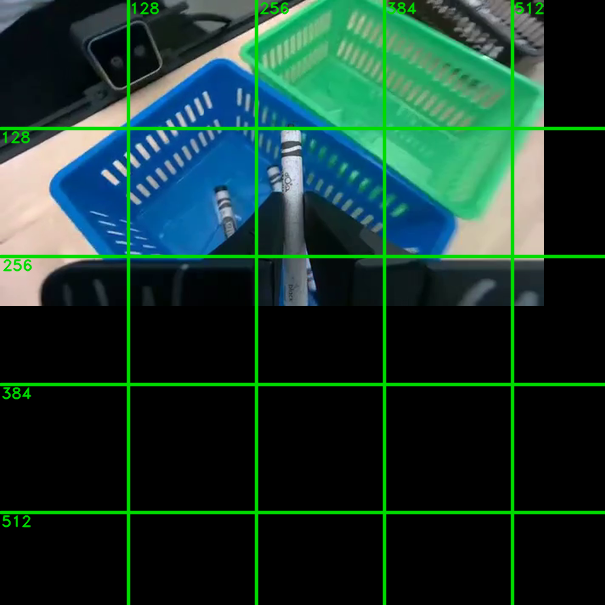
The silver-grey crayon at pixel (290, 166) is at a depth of 10.9 cm.
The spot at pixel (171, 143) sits 16.5 cm from the camera.
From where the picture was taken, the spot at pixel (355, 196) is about 15.6 cm away.
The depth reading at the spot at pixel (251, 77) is 15.7 cm.
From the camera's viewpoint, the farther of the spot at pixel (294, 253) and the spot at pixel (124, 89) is the spot at pixel (124, 89).
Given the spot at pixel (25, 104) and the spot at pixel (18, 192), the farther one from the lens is the spot at pixel (25, 104).
